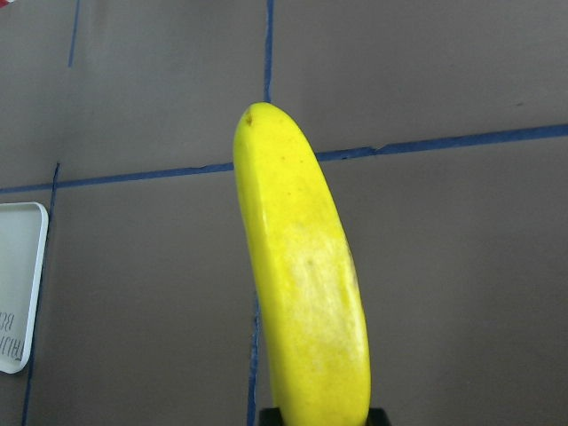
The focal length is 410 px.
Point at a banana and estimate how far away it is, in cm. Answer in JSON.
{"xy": [314, 327], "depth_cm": 13.0}
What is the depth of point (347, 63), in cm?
43.9
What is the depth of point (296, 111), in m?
0.461
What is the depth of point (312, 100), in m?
0.453
